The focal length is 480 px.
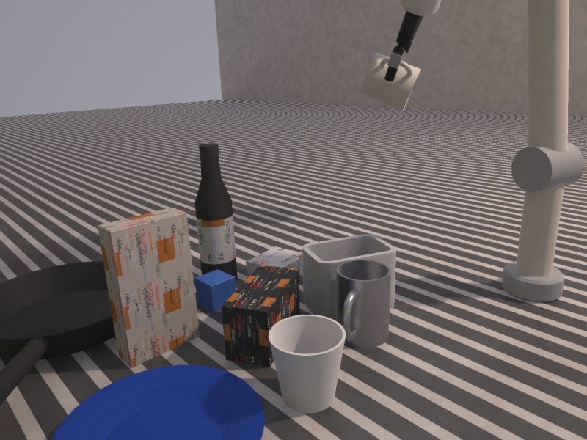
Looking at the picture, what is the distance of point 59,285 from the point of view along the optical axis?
77.2 centimetres

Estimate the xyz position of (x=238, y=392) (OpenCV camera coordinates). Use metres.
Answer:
(-0.058, 0.183, 0.505)

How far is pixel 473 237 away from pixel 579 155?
13.24 inches

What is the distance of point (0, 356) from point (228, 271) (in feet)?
1.10

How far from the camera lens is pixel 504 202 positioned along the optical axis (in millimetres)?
1214

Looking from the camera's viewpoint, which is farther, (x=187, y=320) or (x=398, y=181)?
(x=398, y=181)

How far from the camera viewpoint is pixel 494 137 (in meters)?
2.25

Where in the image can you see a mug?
(364,302)

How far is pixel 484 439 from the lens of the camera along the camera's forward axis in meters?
0.45

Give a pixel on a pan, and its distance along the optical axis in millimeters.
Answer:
[50,313], 711 millimeters

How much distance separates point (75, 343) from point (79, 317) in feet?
0.34

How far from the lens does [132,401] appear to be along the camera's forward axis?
50.8 centimetres

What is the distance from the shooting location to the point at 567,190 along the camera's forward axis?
4.277 ft

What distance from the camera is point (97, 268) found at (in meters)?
0.79

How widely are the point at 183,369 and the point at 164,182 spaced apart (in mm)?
1092

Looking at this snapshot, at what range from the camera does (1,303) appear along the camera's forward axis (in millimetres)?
706

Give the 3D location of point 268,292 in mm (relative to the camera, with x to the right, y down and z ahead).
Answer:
(-32, 91, 594)

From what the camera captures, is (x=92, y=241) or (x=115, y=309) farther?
(x=92, y=241)

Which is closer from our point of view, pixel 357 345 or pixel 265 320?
pixel 265 320

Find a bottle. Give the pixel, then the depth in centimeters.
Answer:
(214, 216), 75.5 centimeters

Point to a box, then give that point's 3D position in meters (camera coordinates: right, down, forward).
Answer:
[259,313], at (-0.040, 0.109, 0.553)
